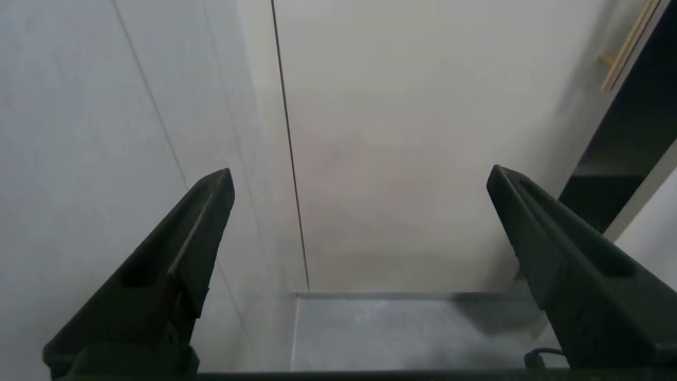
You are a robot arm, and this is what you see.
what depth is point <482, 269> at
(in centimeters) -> Depth: 63.8 cm.
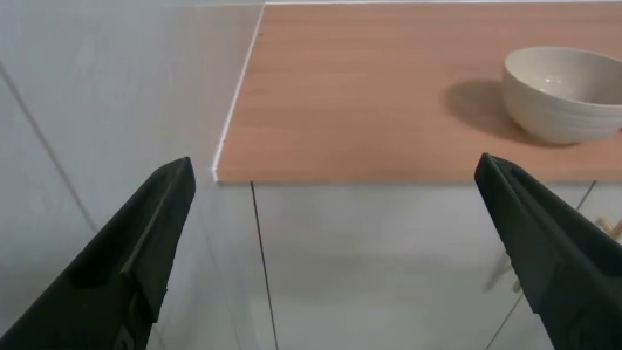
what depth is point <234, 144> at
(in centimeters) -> Depth: 39.8 cm.
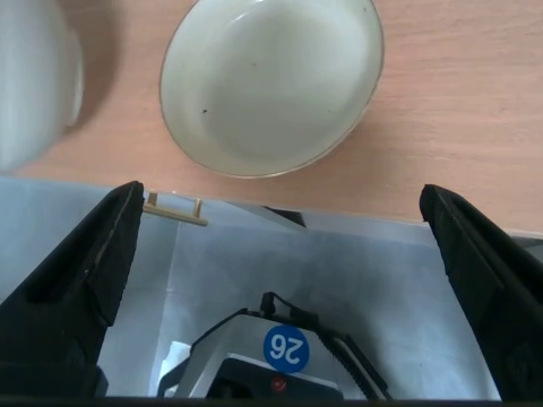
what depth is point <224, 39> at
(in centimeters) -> Depth: 27.5 cm.
